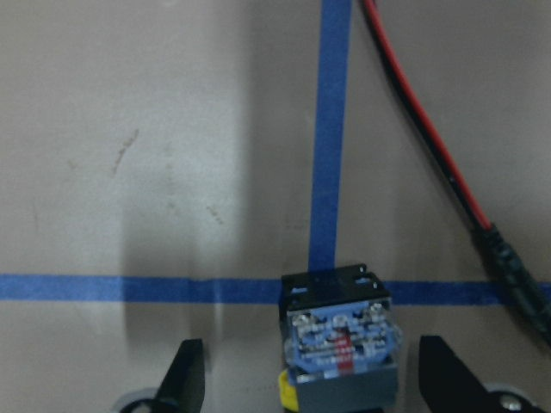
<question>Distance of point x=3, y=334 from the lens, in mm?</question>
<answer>Approx. 145 mm</answer>
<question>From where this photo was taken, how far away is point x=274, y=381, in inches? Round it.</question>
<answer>Approx. 6 in</answer>
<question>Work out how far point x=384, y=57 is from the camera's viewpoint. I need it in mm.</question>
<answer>Approx. 136 mm</answer>
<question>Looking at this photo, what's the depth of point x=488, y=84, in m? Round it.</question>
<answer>Approx. 0.14 m</answer>
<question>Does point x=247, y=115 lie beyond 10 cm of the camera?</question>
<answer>Yes</answer>
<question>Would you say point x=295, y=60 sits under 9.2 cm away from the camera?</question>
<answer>No</answer>
